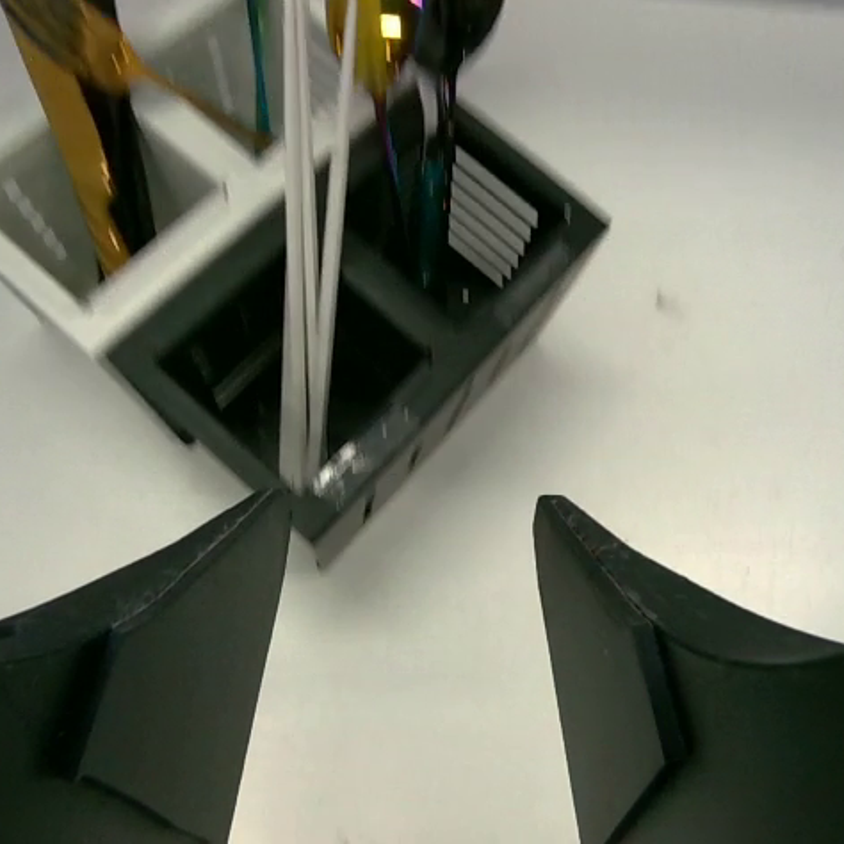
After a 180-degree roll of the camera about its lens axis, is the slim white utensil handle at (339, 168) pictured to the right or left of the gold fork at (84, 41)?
left
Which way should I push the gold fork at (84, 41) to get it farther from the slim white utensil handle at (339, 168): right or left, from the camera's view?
left
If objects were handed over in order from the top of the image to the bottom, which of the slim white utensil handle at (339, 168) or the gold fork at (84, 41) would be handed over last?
the slim white utensil handle
